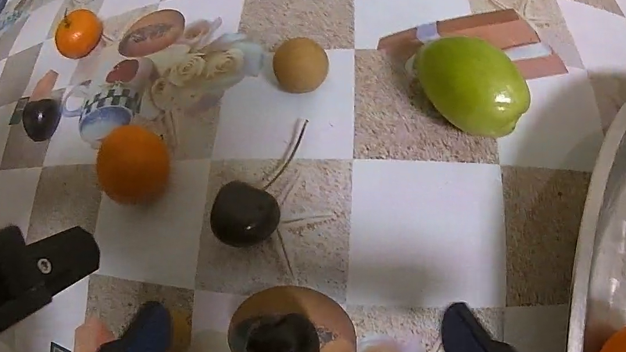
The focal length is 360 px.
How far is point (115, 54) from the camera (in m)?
0.203
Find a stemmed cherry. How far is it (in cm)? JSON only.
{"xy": [244, 213], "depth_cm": 13.5}
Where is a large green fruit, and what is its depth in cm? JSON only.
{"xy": [474, 86], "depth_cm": 11.9}
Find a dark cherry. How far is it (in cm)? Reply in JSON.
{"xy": [282, 347], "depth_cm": 11.9}
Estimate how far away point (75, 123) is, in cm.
19.4
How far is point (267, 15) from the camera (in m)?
0.184
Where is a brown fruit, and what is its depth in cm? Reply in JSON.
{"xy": [299, 65], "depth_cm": 14.8}
